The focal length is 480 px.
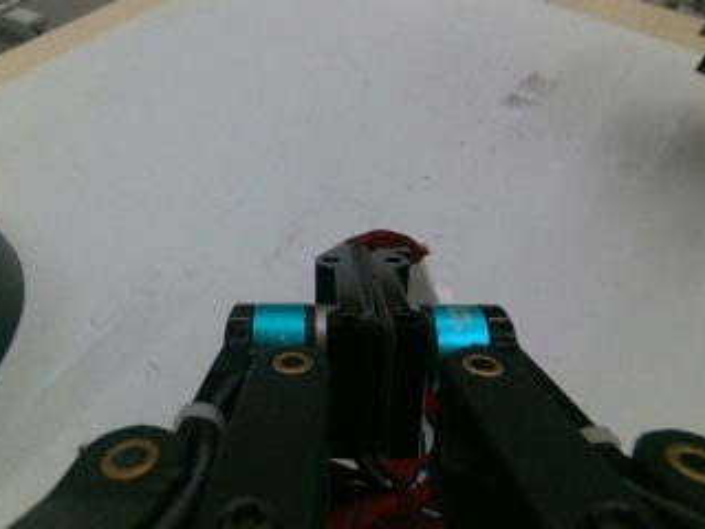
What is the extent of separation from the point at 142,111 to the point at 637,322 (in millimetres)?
312

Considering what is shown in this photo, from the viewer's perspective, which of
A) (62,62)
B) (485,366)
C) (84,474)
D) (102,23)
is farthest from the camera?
(102,23)

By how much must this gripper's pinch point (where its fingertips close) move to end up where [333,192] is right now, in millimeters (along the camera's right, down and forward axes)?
(-12, -48, 162)

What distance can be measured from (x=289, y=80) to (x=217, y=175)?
107mm

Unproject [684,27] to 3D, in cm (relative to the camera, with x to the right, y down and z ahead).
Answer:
(28.9, -20.8, 44.5)

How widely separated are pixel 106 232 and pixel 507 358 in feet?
0.754

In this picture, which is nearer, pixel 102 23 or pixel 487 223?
pixel 487 223

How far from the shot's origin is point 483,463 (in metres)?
0.061

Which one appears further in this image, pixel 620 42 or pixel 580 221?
pixel 620 42

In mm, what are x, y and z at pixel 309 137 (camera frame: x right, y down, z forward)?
(-28, -81, 303)

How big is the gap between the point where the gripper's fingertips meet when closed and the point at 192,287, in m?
0.139

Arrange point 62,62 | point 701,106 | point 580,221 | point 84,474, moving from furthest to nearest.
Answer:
point 701,106 > point 62,62 > point 580,221 > point 84,474

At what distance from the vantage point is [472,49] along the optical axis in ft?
1.260

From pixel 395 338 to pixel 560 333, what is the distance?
18.1 cm

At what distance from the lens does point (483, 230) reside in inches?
10.62

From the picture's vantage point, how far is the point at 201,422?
0.062 meters

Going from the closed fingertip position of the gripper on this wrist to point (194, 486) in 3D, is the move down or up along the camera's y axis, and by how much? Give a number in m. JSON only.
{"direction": "down", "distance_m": 0.019}

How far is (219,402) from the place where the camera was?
6.9 cm

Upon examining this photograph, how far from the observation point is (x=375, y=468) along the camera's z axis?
0.088 meters

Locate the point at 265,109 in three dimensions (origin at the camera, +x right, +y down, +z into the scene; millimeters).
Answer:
(-59, -105, 316)

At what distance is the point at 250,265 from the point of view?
0.785 feet

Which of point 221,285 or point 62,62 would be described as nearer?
point 221,285

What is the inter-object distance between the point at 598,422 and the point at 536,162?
16.4 centimetres

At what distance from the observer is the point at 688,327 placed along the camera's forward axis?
0.245 metres

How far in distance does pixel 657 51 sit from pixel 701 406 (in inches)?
12.26

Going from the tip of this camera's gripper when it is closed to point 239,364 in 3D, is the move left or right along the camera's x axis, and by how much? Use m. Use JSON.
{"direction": "left", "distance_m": 0.019}

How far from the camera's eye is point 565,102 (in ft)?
1.152
